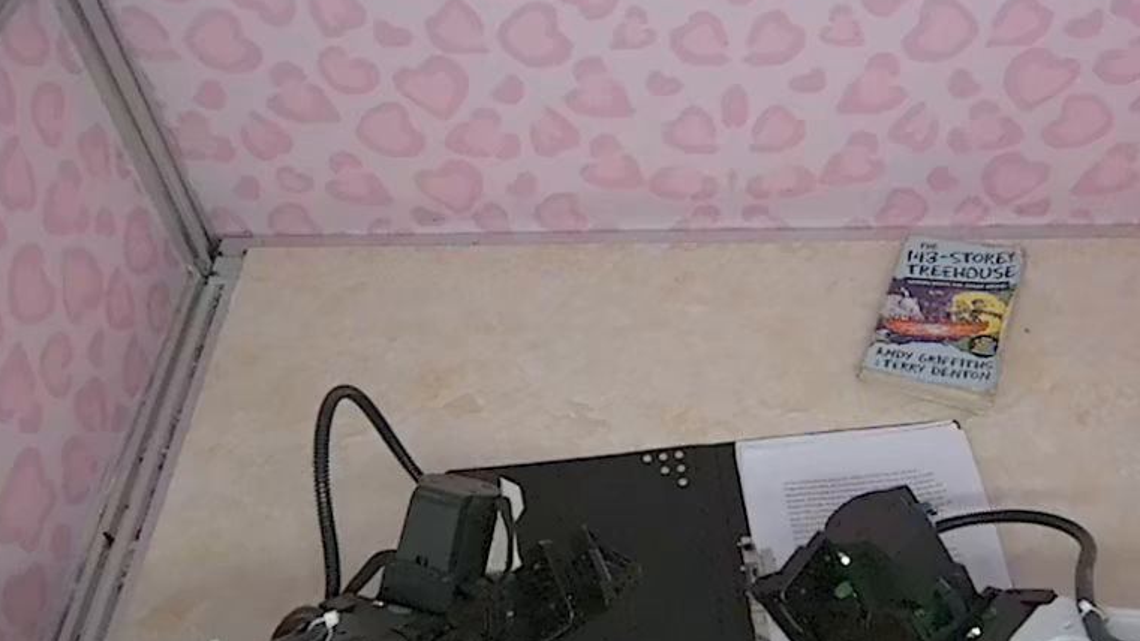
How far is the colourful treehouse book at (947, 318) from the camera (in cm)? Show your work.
Opposite edges: (878, 302), (1016, 335)
True size ≈ 13.9 cm
Size in the image = √((1016 - 878)² + (335 - 302)²) = 142 px
Focal length ≈ 1120 px
Distance from the camera = focal length · true size / size in the image = 1120 · 13.9 / 142 = 109.6 cm
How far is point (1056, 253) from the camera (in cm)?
122.1
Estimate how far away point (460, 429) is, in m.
1.080
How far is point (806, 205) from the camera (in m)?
1.236
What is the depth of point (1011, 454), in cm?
105.8
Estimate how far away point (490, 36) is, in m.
1.078
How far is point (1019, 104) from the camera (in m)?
1.145
